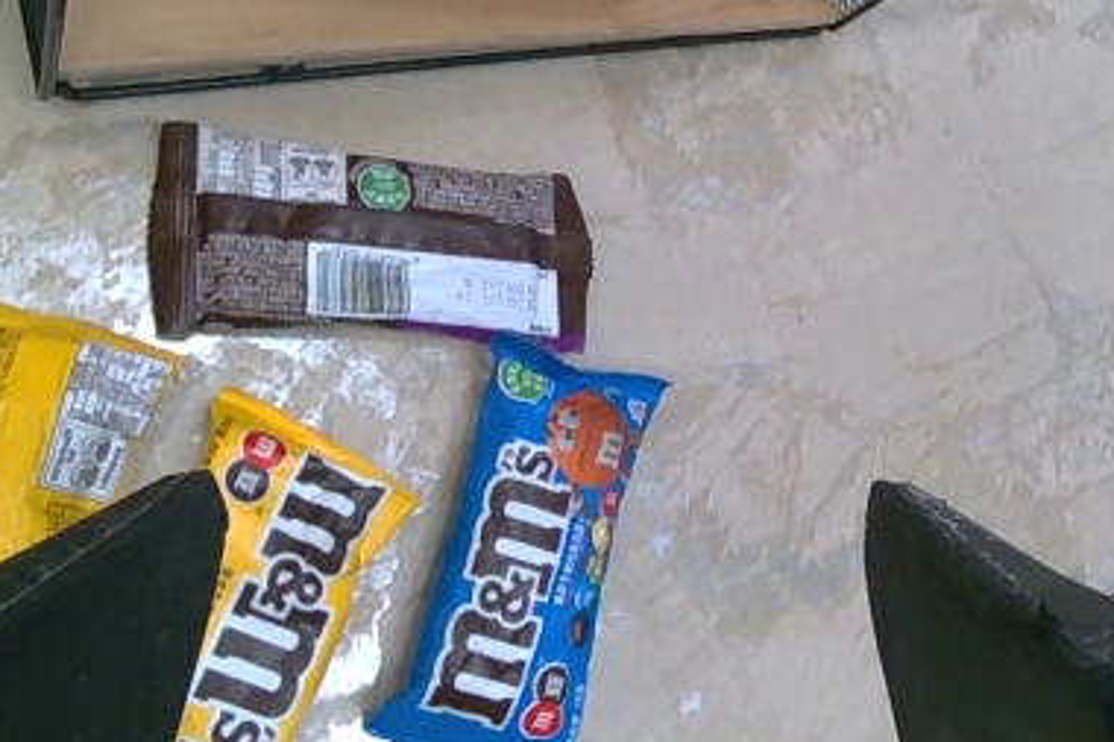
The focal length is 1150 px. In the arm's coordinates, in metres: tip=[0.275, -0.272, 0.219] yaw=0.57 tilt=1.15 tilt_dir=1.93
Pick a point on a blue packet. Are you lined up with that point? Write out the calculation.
Blue packet: at (502, 658)
Going straight down, the gripper lands at: (267, 559)
Offset right in the image ≈ 0.069 m
Offset up in the image ≈ -0.026 m
Image right, in the arm's axes = (cos(yaw), sin(yaw)) = (cos(0.57), sin(0.57)) = (0.842, 0.540)
Image up, in the arm's axes = (-sin(yaw), cos(yaw)) = (-0.540, 0.842)
Move = offset right · image right + offset up · image up = 0.069 · (0.842, 0.540) + (-0.026) · (-0.540, 0.842) = (0.072, 0.015) m
New position = tip + move = (0.275, -0.272) + (0.072, 0.015) = (0.347, -0.257) m
Distance to move = √(0.072² + 0.015²) = 0.074 m
Lined up (within 0.02 m)? 0.074 ≥ 0.02, so no
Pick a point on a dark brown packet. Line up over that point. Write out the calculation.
Dark brown packet: at (227, 253)
Going straight down, the gripper lands at: (267, 559)
Offset right in the image ≈ -0.018 m
Offset up in the image ≈ 0.085 m
Image right, in the arm's axes = (cos(yaw), sin(yaw)) = (cos(0.57), sin(0.57)) = (0.842, 0.540)
Image up, in the arm's axes = (-sin(yaw), cos(yaw)) = (-0.540, 0.842)
Move = offset right · image right + offset up · image up = -0.018 · (0.842, 0.540) + 0.085 · (-0.540, 0.842) = (-0.061, 0.062) m
New position = tip + move = (0.275, -0.272) + (-0.061, 0.062) = (0.214, -0.210) m
Distance to move = √((-0.061)² + 0.062²) = 0.087 m
Lined up before the move (within 0.02 m)? 0.087 ≥ 0.02, so no
